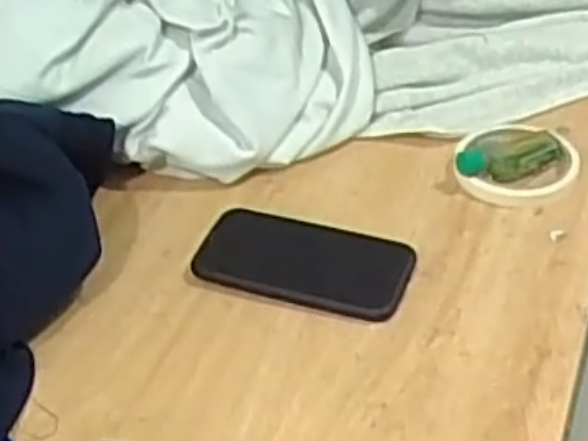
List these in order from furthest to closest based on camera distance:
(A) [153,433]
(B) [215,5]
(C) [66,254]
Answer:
(B) [215,5] → (C) [66,254] → (A) [153,433]

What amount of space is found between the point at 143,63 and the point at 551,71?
1.202 ft

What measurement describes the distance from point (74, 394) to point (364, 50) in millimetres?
405

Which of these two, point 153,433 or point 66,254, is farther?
point 66,254

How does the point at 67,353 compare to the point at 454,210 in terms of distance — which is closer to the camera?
the point at 67,353

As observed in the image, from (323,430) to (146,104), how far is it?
32.3 cm

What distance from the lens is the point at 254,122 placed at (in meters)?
0.777

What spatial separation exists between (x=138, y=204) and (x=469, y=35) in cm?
34.6

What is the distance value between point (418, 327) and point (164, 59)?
0.309 meters

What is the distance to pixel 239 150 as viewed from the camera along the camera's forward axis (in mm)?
769

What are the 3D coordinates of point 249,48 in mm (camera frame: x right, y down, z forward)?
(-36, -141, 784)

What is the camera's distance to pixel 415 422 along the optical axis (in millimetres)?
592

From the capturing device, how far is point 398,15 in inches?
36.09

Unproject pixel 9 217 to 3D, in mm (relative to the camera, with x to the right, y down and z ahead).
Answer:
(-196, -2, 656)

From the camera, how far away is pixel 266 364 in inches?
25.24

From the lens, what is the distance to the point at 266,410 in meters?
0.607

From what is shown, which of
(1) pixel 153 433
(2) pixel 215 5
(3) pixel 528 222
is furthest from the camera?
(2) pixel 215 5

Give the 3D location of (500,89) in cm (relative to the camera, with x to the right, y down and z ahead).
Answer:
(18.4, -11.7, 86.0)

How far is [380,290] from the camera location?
0.676 meters

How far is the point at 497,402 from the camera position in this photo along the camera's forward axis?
0.595 m

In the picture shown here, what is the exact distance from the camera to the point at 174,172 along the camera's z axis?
790 mm

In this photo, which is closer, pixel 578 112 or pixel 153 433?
pixel 153 433

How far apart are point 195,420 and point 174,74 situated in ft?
0.999
